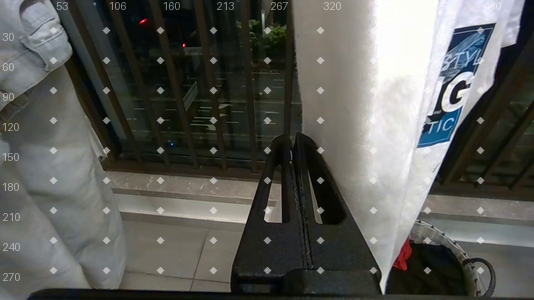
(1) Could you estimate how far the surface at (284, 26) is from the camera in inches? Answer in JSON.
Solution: {"answer_in": 32.6}
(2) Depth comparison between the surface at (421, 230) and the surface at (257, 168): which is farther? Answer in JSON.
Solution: {"answer": "surface at (257, 168)"}
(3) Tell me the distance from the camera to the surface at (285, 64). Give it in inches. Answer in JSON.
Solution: {"answer_in": 36.0}
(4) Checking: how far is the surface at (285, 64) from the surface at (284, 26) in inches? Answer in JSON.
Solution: {"answer_in": 4.9}
